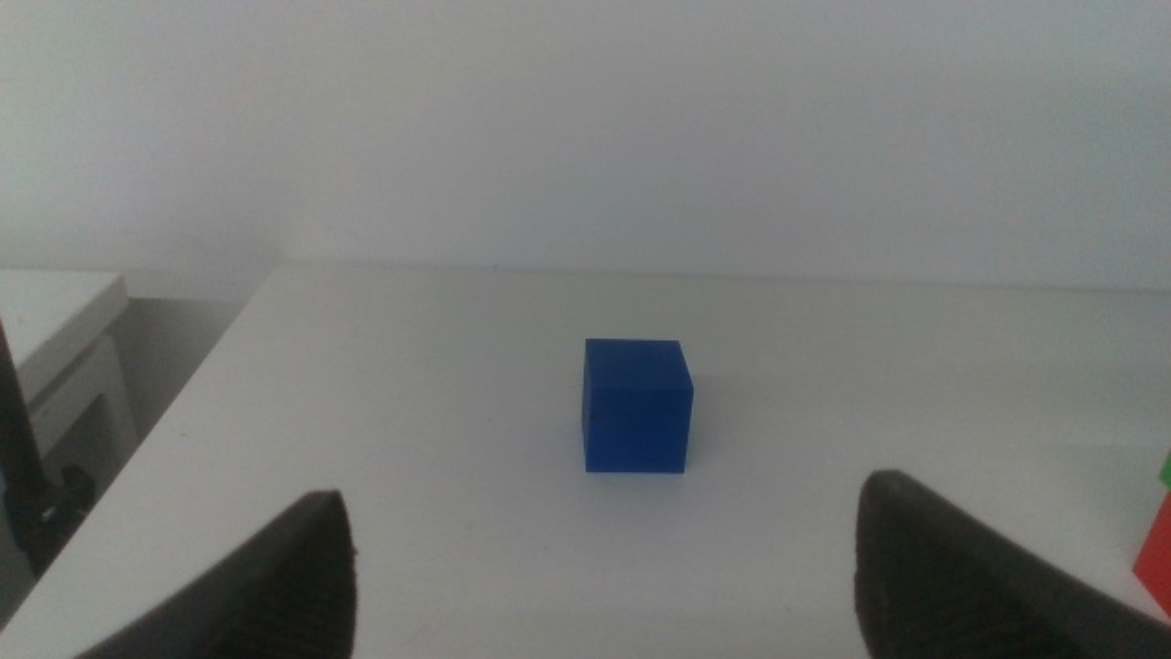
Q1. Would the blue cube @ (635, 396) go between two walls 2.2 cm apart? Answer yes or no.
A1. No.

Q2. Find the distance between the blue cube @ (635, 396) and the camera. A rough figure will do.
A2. Somewhere near 39 cm.

